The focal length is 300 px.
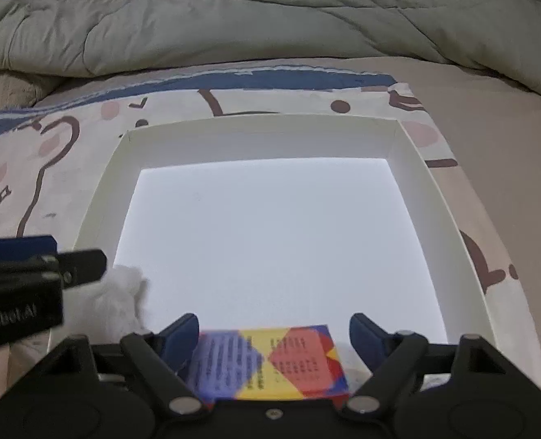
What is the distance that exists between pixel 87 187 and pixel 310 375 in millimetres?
298

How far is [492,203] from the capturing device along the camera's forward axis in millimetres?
283

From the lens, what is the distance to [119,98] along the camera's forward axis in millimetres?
368

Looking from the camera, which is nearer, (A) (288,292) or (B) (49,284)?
(B) (49,284)

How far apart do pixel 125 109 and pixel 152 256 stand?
0.757 ft

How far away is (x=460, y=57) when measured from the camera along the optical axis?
50.1cm

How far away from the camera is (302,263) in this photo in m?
0.230

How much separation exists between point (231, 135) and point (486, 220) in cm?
25.3

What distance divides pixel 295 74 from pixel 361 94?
11.4cm

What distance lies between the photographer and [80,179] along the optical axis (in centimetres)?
29.6

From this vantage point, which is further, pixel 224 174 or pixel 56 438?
pixel 224 174

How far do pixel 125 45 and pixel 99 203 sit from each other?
41.4 cm

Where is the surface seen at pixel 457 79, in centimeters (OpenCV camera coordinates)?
(37.3, -29.3, 48.4)

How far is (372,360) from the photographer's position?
0.104 metres

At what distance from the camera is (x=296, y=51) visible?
49.2 centimetres

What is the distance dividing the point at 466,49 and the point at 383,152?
0.460 metres

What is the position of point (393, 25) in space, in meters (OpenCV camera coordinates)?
(0.234, -0.384, 0.470)

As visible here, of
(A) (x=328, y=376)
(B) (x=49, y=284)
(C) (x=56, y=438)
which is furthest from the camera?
(A) (x=328, y=376)

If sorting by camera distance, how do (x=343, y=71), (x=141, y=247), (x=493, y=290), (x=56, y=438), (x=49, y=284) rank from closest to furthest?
(x=56, y=438), (x=49, y=284), (x=493, y=290), (x=141, y=247), (x=343, y=71)

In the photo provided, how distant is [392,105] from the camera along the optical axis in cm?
34.5

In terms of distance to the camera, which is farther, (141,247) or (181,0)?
(181,0)

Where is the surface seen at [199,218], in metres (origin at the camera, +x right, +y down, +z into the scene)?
(-0.061, -0.001, 0.260)

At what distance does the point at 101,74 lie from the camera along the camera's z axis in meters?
0.499
